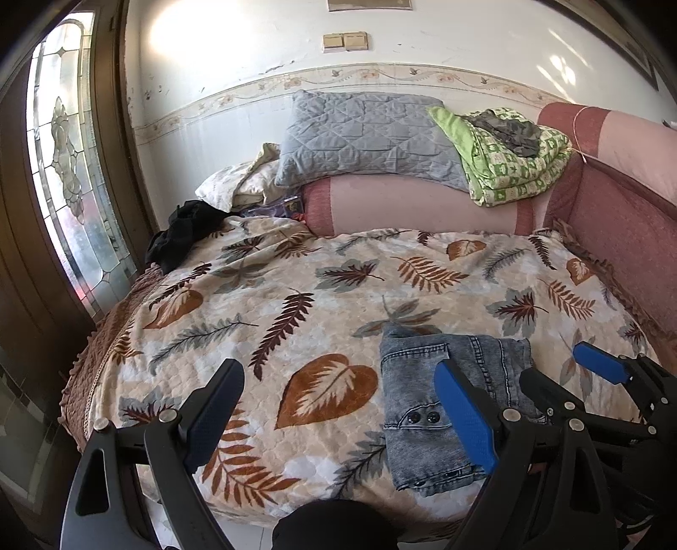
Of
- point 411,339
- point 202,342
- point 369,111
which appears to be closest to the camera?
point 411,339

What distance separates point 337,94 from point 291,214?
477mm

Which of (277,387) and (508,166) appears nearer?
(277,387)

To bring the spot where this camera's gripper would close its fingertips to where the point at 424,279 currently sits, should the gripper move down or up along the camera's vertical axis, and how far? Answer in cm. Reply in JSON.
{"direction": "up", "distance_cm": 5.8}

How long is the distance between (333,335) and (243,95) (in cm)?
103.0

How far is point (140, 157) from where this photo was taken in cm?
87.6

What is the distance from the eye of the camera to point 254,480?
243 millimetres

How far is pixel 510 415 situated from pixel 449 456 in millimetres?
186

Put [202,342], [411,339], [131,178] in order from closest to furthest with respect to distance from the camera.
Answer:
[411,339], [202,342], [131,178]

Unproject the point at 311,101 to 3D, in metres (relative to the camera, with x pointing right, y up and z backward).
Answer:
(-0.090, 0.661, -0.727)

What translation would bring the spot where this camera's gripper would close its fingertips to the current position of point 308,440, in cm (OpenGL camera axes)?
(-3.5, -15.1, -15.0)

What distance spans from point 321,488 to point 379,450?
0.274 ft

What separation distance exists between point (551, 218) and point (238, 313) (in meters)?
1.01

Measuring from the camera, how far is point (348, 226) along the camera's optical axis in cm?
78.8

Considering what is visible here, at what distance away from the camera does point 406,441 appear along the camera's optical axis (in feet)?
0.77

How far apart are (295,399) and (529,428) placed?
12.38 inches

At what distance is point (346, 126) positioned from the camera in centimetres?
69.1

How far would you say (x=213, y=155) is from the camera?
95.6 cm

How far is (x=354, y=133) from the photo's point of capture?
0.68m

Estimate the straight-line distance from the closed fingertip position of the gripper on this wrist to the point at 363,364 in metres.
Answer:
0.26

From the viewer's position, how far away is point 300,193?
2.605 ft

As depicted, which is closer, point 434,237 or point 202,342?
point 202,342

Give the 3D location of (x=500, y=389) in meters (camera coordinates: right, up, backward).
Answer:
(0.205, -0.124, -0.262)

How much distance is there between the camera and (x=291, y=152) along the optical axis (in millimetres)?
703

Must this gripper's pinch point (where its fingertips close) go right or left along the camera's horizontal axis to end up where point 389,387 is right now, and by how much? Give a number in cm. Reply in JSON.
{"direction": "right", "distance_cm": 6.4}

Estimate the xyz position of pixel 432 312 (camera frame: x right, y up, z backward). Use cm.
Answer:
(18.0, -4.1, -46.5)

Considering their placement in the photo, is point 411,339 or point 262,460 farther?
point 411,339
